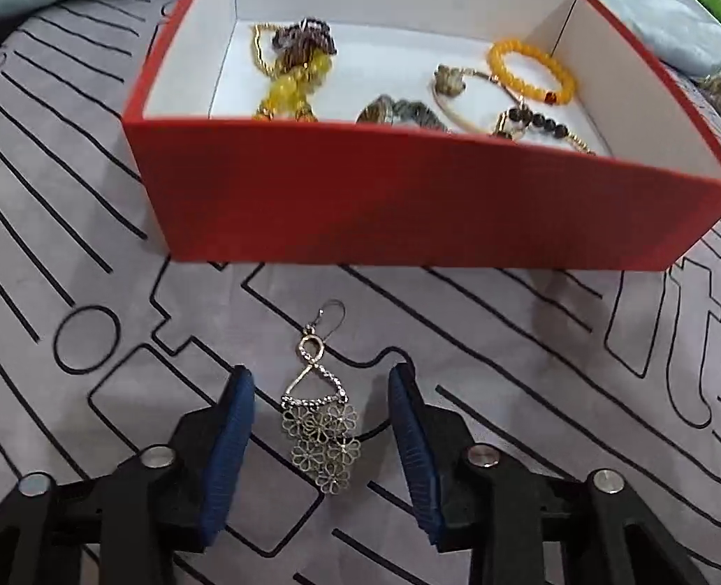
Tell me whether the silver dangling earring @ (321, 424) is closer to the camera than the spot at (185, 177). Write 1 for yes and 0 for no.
0
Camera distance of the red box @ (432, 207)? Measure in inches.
About 4.8 in.
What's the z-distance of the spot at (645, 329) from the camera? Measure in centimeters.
About 16.1 cm.
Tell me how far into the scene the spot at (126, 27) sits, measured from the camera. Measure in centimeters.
About 20.5 cm.
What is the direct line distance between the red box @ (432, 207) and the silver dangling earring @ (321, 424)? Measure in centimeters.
About 7.2 cm.
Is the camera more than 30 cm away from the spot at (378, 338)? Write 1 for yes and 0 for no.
0
